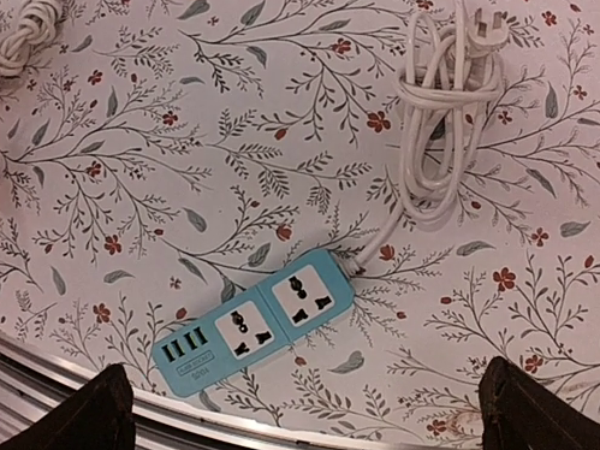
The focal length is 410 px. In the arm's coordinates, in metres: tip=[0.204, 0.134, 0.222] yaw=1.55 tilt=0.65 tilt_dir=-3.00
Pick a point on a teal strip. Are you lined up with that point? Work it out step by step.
Teal strip: at (257, 329)
Where the gripper would land if lowered straight down: (337, 311)
Gap right in the image ≈ -0.056 m
Gap up in the image ≈ -0.013 m
Image right, in the arm's axes = (cos(yaw), sin(yaw)) = (cos(1.55), sin(1.55)) = (0.021, 1.000)
Image up, in the arm's axes = (-sin(yaw), cos(yaw)) = (-1.000, 0.021)
Move = gap right × image right + gap up × image up = -0.056 × (0.021, 1.000) + (-0.013) × (-1.000, 0.021) = (0.012, -0.056) m
Goal = tip + move = (0.204, 0.134) + (0.012, -0.056) = (0.216, 0.078) m
Distance to move = √(0.012² + (-0.056)²) = 0.057 m
Lined up (within 0.02 m)? 0.057 ≥ 0.02, so no
